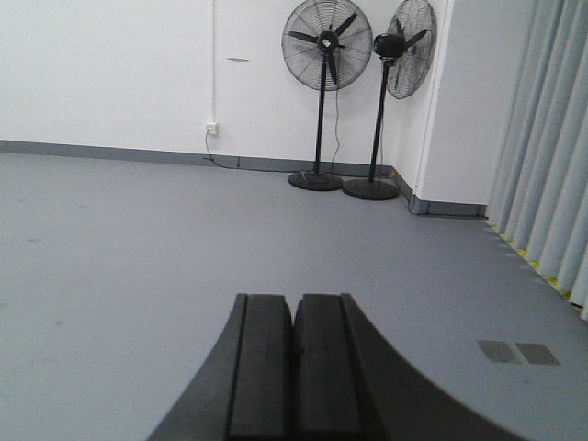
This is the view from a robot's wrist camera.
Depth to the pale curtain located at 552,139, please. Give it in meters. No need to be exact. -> 2.10 m.
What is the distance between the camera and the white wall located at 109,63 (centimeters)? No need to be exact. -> 326 cm.
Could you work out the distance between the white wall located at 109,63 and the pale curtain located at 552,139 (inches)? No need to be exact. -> 112 in.
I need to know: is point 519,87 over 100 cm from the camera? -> Yes.
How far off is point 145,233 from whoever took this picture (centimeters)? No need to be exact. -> 233 cm.
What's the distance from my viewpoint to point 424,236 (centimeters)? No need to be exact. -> 251 cm.
